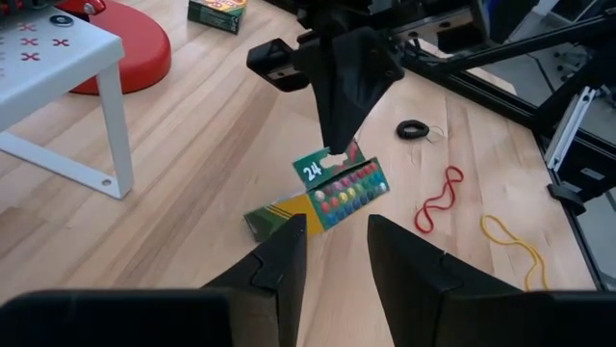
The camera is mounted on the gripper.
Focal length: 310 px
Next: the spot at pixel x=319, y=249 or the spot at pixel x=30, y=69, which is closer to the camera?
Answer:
spot at pixel x=30, y=69
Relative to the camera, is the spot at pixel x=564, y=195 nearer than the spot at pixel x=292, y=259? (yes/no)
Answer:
No
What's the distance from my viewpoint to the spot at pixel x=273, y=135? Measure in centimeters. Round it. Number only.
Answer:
35
